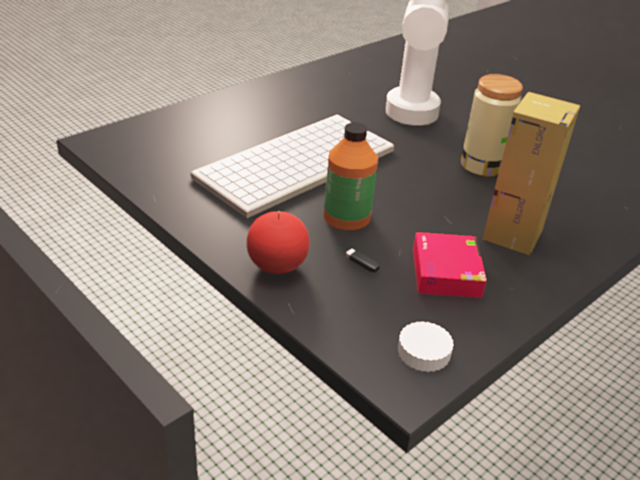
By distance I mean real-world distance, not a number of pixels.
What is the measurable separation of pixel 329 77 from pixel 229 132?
29.1 centimetres

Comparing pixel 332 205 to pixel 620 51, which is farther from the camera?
pixel 620 51

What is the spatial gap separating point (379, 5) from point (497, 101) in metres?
3.412

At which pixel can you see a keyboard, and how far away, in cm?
[278,167], 106.5 cm

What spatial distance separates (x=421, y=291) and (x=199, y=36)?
310.2 cm

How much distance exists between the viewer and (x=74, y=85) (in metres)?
3.143

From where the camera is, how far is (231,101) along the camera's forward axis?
1267 mm

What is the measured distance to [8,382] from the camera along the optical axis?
2.318 feet

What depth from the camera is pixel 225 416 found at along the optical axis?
1.749m

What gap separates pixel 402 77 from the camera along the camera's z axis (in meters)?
1.220

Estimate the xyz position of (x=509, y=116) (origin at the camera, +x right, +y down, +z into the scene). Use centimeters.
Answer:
(27.6, -18.0, 104.9)

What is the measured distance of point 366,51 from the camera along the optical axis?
4.888ft

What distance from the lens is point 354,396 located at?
2.480ft

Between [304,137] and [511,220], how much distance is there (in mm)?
371

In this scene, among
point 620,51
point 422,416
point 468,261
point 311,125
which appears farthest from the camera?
point 620,51

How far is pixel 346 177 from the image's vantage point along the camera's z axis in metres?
0.930

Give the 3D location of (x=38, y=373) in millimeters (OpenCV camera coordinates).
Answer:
(-231, 110, 592)

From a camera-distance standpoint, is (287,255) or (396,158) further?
(396,158)
